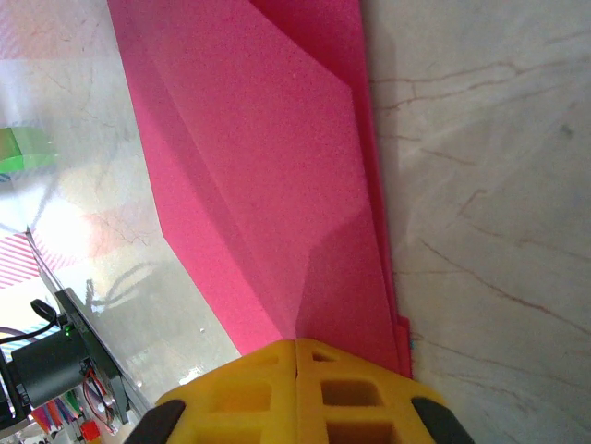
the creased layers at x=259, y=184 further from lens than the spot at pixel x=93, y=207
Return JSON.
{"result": false}
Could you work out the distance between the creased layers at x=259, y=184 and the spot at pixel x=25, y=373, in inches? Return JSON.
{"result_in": 15.4}
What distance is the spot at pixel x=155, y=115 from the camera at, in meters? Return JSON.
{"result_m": 0.112}
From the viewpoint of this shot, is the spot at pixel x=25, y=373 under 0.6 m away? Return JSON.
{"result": true}
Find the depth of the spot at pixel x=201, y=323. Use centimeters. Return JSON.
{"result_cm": 14.1}
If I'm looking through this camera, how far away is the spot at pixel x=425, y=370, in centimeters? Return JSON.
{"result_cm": 6.6}
